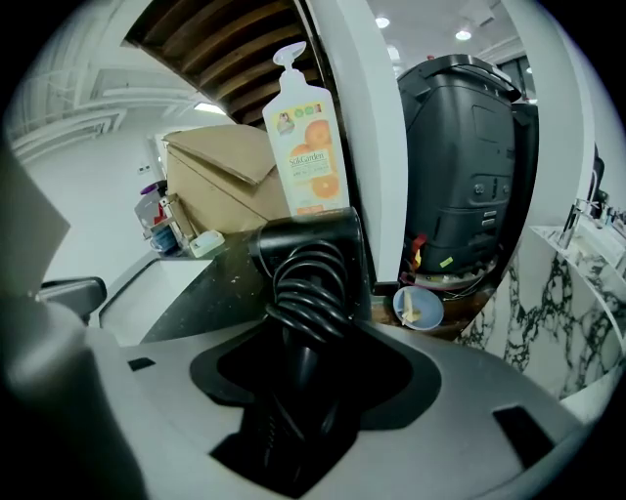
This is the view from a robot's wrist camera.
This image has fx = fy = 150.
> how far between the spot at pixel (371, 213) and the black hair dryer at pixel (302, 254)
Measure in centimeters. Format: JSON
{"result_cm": 71}
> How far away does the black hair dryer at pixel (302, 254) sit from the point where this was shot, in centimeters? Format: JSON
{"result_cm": 12}
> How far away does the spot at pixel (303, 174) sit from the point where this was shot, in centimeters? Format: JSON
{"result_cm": 19}
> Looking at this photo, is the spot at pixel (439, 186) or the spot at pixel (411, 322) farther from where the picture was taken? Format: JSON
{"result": "spot at pixel (411, 322)"}
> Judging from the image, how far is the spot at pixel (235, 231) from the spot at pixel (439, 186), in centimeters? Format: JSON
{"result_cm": 75}
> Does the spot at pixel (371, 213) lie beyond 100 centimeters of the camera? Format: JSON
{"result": false}
